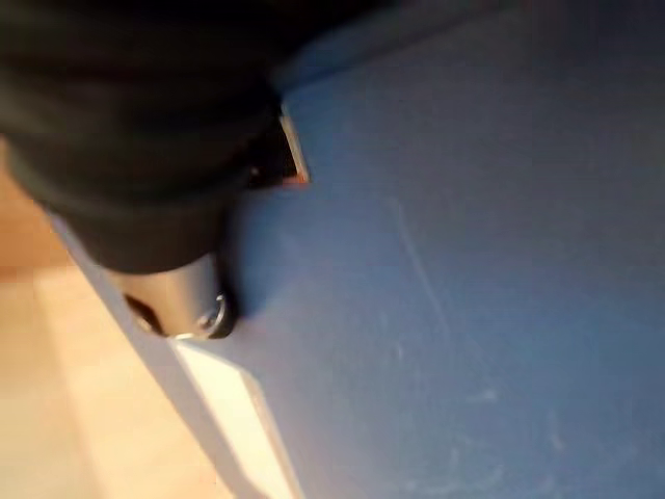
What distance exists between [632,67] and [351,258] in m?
0.054

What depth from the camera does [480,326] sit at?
65 mm

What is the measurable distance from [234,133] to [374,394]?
3.06 inches

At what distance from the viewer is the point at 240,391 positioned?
153mm

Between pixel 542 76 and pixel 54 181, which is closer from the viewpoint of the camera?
pixel 542 76

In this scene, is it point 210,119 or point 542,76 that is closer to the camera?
point 542,76

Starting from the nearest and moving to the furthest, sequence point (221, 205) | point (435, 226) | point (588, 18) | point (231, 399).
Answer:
point (588, 18), point (435, 226), point (221, 205), point (231, 399)

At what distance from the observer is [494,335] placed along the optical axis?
0.065 m

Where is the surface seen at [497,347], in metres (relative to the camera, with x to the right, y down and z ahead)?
(0.036, 0.016, 0.065)

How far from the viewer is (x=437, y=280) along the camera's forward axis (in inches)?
2.63

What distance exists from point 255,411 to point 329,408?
0.056 m

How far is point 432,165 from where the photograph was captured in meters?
0.058

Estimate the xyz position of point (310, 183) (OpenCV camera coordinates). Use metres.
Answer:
(-0.002, -0.019, 0.076)

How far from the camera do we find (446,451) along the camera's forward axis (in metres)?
0.087

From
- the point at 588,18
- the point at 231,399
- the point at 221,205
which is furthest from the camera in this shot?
the point at 231,399

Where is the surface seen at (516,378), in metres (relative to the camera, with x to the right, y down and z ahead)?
(0.040, 0.023, 0.066)

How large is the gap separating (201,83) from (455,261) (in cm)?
5.7

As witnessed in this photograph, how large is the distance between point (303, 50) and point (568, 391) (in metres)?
0.080

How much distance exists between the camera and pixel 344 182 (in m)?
0.070

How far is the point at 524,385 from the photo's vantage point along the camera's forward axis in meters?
0.065

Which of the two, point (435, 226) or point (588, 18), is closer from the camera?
point (588, 18)

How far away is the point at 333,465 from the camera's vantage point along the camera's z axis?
0.451 ft

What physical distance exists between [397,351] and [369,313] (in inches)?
0.46
